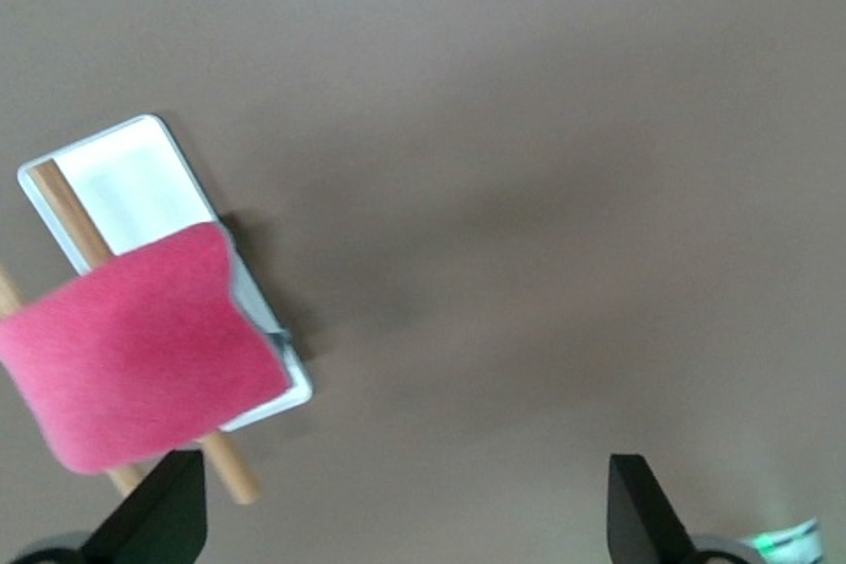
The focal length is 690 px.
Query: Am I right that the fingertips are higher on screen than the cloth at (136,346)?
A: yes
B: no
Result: B: no
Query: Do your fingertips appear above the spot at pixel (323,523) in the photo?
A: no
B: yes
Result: B: yes
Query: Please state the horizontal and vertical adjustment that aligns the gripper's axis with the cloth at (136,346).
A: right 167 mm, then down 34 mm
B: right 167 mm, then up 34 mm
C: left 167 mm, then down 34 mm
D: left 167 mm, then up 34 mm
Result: C: left 167 mm, then down 34 mm
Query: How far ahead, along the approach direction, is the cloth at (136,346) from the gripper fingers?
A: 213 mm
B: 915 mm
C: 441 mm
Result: A: 213 mm
